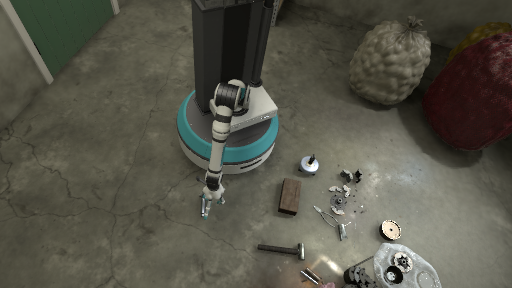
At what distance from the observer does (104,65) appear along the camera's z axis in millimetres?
2239

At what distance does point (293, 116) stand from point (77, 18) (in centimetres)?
164.5

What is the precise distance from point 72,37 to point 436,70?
2882mm

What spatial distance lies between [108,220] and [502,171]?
100.47 inches

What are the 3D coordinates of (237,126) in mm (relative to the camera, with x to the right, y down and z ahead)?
(-99, -93, 1669)

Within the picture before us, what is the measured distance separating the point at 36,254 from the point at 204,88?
1.15 meters

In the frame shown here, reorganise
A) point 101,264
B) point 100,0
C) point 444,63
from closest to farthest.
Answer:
point 101,264, point 100,0, point 444,63

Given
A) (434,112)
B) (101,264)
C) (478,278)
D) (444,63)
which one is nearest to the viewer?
(101,264)

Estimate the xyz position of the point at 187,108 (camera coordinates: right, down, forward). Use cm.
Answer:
(-39.3, -20.3, 179.5)

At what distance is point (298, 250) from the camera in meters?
1.66

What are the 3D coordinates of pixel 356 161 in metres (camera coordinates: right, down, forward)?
(0.662, 0.115, 2.062)

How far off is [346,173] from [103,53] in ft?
6.29

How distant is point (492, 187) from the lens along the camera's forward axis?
82.22 inches

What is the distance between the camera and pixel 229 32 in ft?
4.61

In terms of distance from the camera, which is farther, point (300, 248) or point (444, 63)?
point (444, 63)

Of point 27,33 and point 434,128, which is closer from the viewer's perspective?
point 27,33

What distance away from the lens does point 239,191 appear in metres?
1.83

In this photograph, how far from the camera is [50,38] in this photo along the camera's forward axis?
199.2cm

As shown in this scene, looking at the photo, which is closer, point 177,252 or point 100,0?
point 177,252

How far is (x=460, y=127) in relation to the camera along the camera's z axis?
2013 mm

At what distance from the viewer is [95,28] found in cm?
238.2

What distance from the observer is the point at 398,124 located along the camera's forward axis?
2.29 metres

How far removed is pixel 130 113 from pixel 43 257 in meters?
0.94
